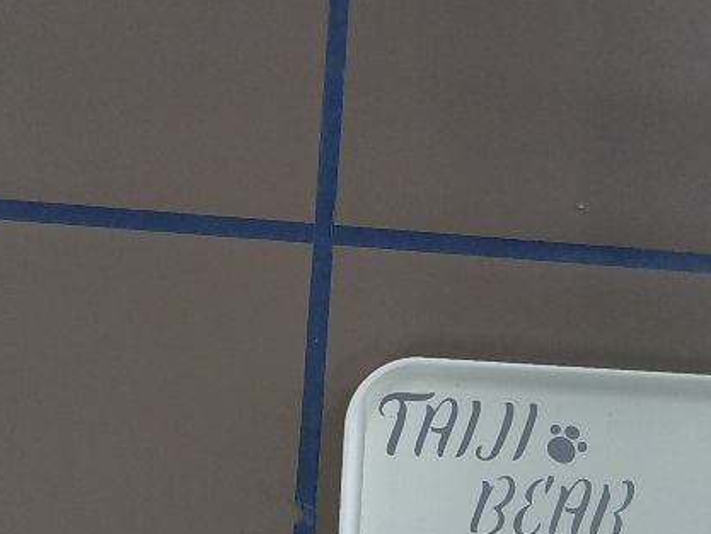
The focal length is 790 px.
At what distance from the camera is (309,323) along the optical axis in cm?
38.4

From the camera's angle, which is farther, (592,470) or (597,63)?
(597,63)

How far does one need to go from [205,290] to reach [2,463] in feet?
0.41

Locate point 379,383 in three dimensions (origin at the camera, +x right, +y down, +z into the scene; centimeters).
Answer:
(1.1, 5.5, 37.7)

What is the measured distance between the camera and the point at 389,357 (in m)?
0.39

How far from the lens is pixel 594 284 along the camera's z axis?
0.40 meters

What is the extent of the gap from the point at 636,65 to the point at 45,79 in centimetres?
29.3

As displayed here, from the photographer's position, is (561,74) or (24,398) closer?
(24,398)

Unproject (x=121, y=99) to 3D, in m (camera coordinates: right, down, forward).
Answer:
(-0.113, -0.080, 0.387)

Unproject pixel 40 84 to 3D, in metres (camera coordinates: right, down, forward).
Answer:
(-0.151, -0.087, 0.383)

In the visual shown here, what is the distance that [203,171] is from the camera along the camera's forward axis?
38.7 centimetres

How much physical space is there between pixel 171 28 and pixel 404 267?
0.16m

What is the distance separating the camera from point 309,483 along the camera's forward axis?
0.38 metres

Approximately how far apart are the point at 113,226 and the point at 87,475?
0.391ft

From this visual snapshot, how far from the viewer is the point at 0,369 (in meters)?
0.37

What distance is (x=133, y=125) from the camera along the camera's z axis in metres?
0.39

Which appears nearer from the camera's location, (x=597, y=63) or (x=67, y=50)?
(x=67, y=50)

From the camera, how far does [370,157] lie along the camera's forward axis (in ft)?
1.30

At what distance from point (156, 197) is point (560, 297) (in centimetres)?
20.5

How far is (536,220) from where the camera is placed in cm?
40.2

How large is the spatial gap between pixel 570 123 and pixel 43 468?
0.31 metres
